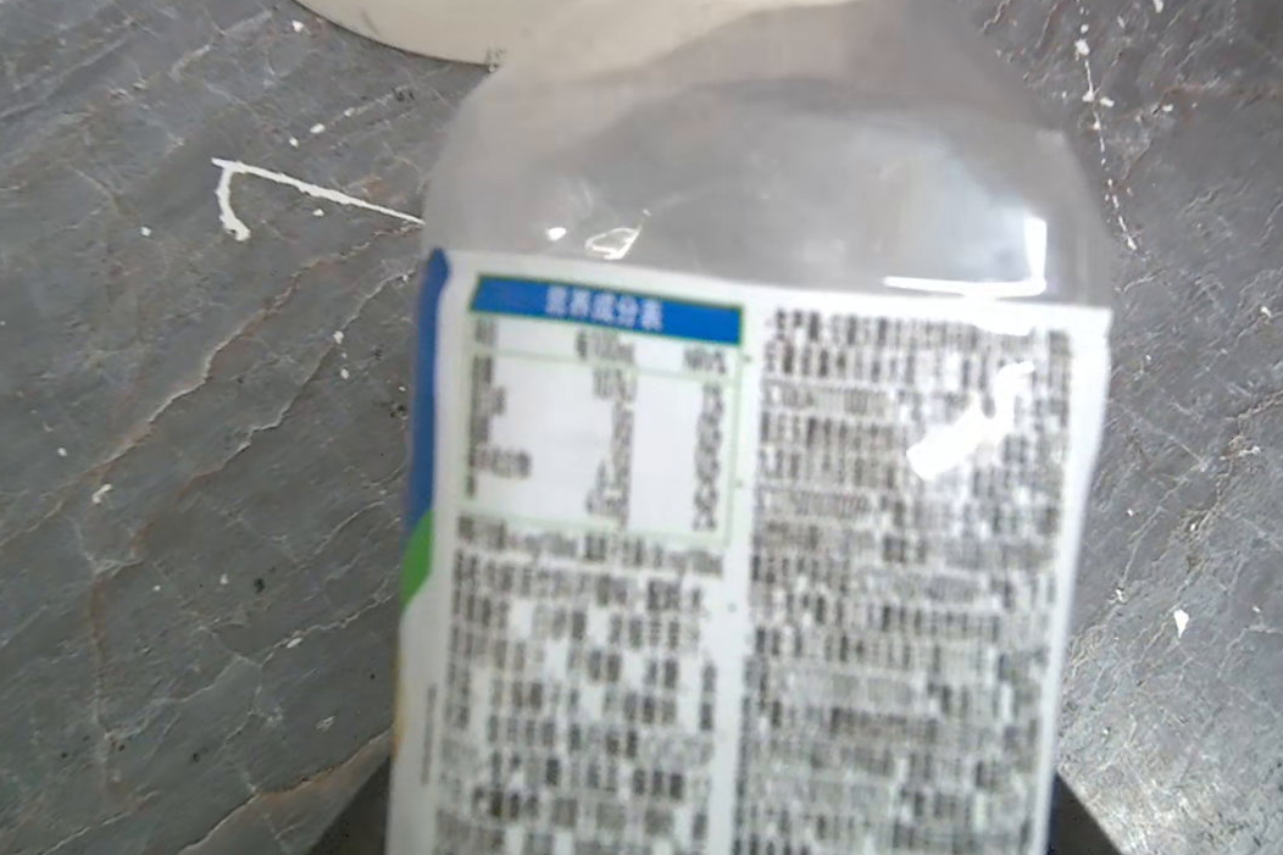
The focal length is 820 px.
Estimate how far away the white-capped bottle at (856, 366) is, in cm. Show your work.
Actual size ≈ 5.4 cm
Edge pixels: (418, 342), (1105, 381)
Size in pixels = √((1105 − 418)² + (381 − 342)²) = 688 px
Depth = focal length × actual size / size in pixels = 820 × 5.4 / 688 = 6.4 cm
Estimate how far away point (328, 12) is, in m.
0.240
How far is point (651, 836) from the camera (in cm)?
6.1
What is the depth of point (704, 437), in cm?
6.4
